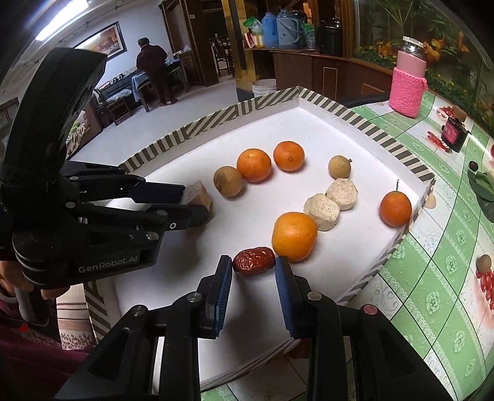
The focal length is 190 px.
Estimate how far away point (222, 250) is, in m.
0.148
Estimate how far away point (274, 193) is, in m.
0.174
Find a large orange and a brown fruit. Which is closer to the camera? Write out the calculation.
Large orange: at (289, 155), depth ≈ 17.1 cm
Brown fruit: at (256, 261), depth ≈ 12.1 cm
Depths: 12.1 < 17.1
Answer: brown fruit
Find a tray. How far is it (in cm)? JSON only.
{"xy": [349, 254], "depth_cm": 13.4}
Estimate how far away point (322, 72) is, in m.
1.008
